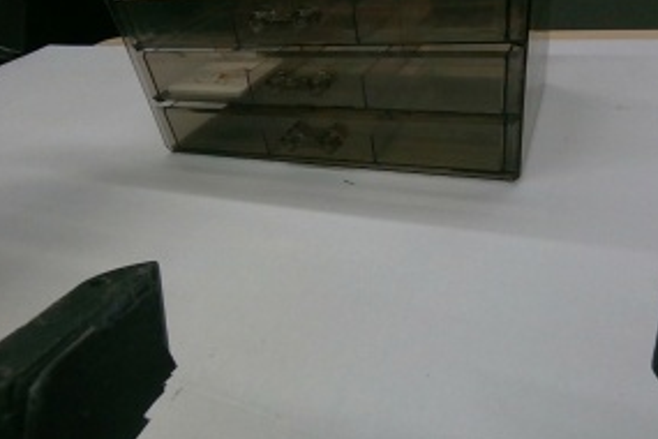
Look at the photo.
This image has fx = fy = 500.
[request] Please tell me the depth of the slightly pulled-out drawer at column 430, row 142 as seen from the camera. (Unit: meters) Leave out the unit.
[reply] 0.263
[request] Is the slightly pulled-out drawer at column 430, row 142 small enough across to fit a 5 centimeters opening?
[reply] Yes
